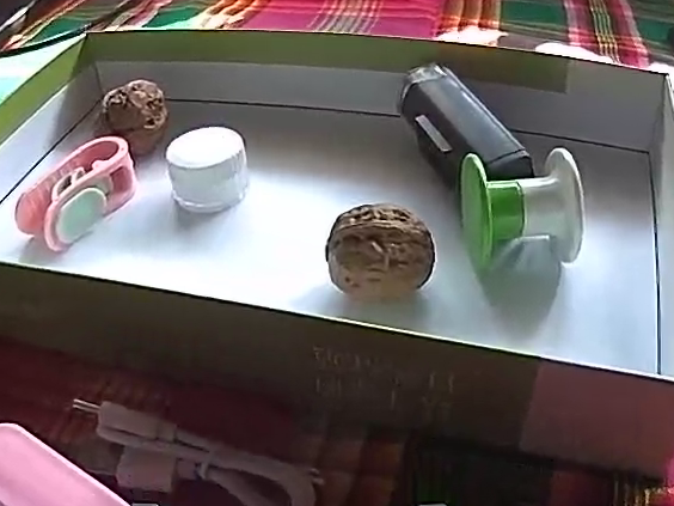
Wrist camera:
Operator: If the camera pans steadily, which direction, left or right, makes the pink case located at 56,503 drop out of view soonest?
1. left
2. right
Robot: 2
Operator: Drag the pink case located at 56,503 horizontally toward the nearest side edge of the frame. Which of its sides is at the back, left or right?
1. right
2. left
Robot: 1
